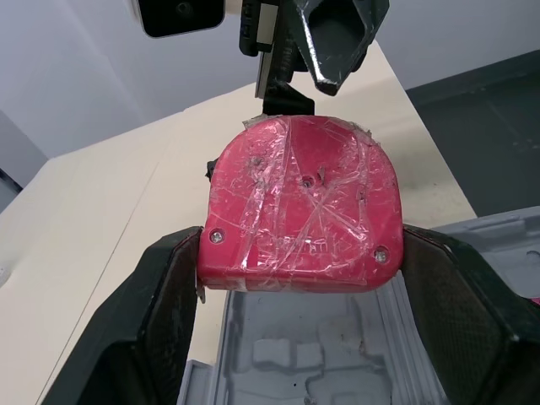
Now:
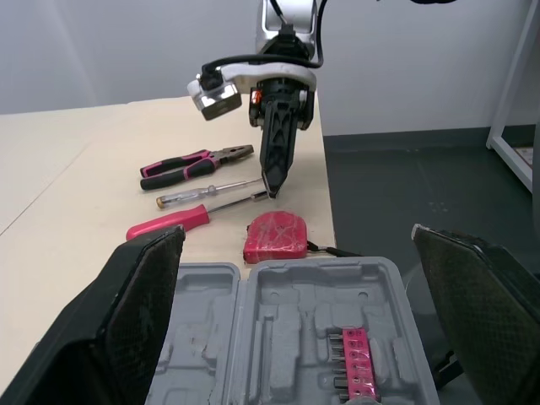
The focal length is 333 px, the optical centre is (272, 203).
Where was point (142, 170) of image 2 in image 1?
hidden
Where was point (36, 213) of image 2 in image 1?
[133, 232]
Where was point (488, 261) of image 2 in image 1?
on the gripper
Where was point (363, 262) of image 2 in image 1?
[524, 216]
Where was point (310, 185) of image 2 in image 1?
[411, 144]
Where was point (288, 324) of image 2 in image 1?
hidden
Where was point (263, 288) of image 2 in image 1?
hidden
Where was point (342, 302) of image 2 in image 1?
[510, 267]
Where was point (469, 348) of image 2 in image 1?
on the gripper
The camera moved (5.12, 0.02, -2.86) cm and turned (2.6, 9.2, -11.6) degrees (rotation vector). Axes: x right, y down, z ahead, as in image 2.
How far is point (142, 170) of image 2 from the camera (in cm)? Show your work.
Match in image 1: hidden, so can't triangulate
Depth ≈ 44.7 cm
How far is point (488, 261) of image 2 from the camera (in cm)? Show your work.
Match in image 1: it moves with the camera, so can't triangulate
Depth ≈ 7.0 cm
